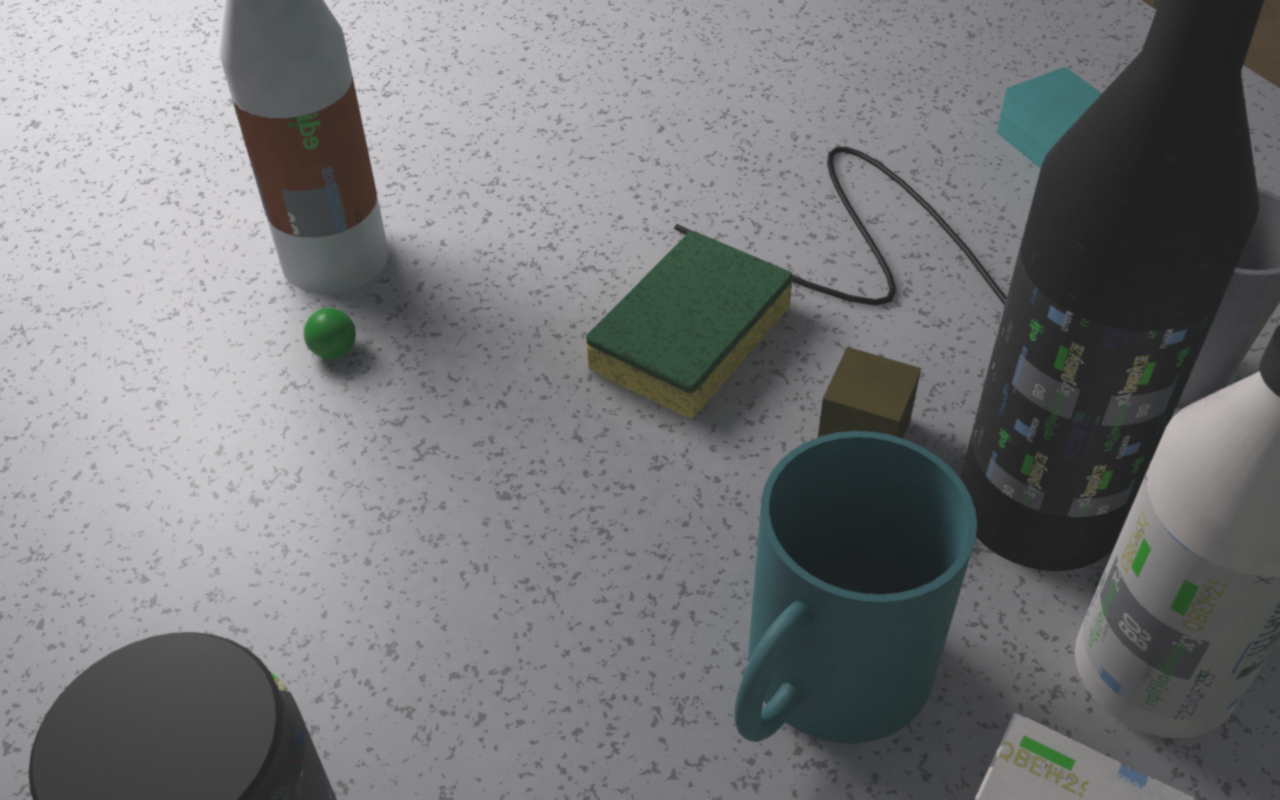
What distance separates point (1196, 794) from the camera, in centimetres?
Relative to the camera, point (1196, 794) sits at a depth of 50.9cm.
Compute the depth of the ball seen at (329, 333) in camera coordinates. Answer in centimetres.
The range from the camera to the ball seen at (329, 333) is 65.9cm.
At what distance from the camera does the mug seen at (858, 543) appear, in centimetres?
The distance from the camera to the mug seen at (858, 543) comes out to 55.1cm.
